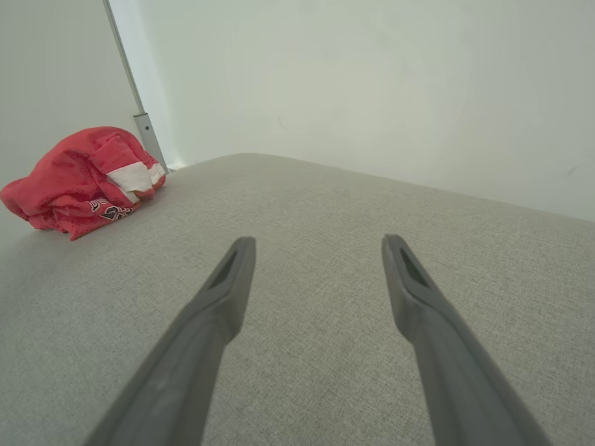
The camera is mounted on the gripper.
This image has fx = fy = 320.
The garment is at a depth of 14.9 inches.
